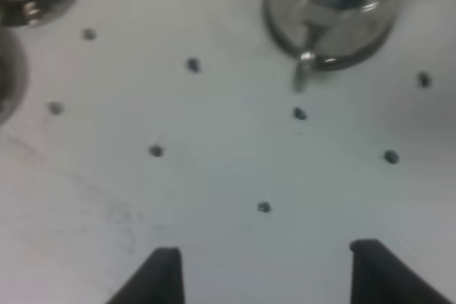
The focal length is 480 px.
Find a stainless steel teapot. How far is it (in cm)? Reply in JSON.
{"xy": [332, 2], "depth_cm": 26.6}
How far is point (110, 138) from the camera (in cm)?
36.0
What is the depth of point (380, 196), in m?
0.343
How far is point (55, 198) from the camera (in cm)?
35.7
